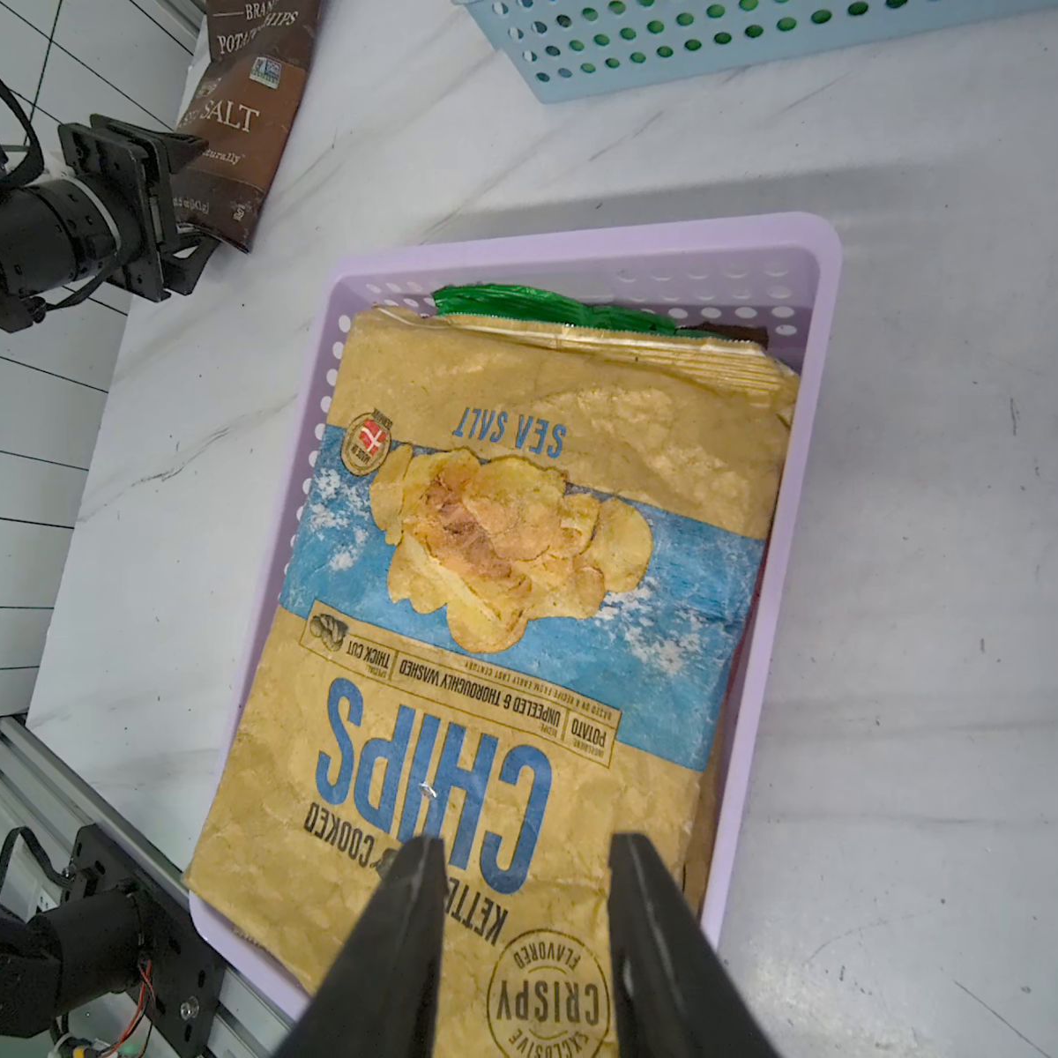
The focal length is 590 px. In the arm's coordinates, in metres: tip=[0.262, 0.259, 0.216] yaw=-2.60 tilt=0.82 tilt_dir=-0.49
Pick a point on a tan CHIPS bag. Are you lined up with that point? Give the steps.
Tan CHIPS bag: at (491, 681)
Spot straight below the gripper: (710, 762)
Gap right in the picture ~ -0.083 m
Gap up in the picture ~ 0.025 m
Picture right, in the arm's axes = (cos(yaw), sin(yaw)) = (cos(-2.60), sin(-2.60)) = (-0.857, -0.516)
Picture up, in the arm's axes = (-sin(yaw), cos(yaw)) = (0.516, -0.857)
Move = gap right * picture right + gap up * picture up = -0.083 * (-0.857, -0.516) + 0.025 * (0.516, -0.857) = (0.084, 0.021) m
Target = tip + move = (0.262, 0.259) + (0.084, 0.021) = (0.346, 0.280) m
Length of the move = sqrt(0.084**2 + 0.021**2) = 0.087 m
Lined up (within 0.02 m)? 0.087 >= 0.02, so no
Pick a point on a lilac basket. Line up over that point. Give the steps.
Lilac basket: at (744, 270)
Spot straight below the gripper: (710, 762)
Gap right in the picture ~ 0.025 m
Gap up in the picture ~ 0.172 m
Picture right, in the arm's axes = (cos(yaw), sin(yaw)) = (cos(-2.60), sin(-2.60)) = (-0.857, -0.516)
Picture up, in the arm's axes = (-sin(yaw), cos(yaw)) = (0.516, -0.857)
Move = gap right * picture right + gap up * picture up = 0.025 * (-0.857, -0.516) + 0.172 * (0.516, -0.857) = (0.067, -0.160) m
Target = tip + move = (0.262, 0.259) + (0.067, -0.160) = (0.329, 0.099) m
Length of the move = sqrt(0.067**2 + (-0.160)**2) = 0.173 m
Lined up already (within 0.02 m)? 0.173 >= 0.02, so no
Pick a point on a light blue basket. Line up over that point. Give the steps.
Light blue basket: at (579, 46)
Spot straight below the gripper: (710, 762)
Gap right in the picture ~ -0.054 m
Gap up in the picture ~ 0.343 m
Picture right, in the arm's axes = (cos(yaw), sin(yaw)) = (cos(-2.60), sin(-2.60)) = (-0.857, -0.516)
Picture up, in the arm's axes = (-sin(yaw), cos(yaw)) = (0.516, -0.857)
Move = gap right * picture right + gap up * picture up = -0.054 * (-0.857, -0.516) + 0.343 * (0.516, -0.857) = (0.223, -0.266) m
Target = tip + move = (0.262, 0.259) + (0.223, -0.266) = (0.485, -0.007) m
Length of the move = sqrt(0.223**2 + (-0.266)**2) = 0.347 m
Lined up already (within 0.02 m)? 0.347 >= 0.02, so no
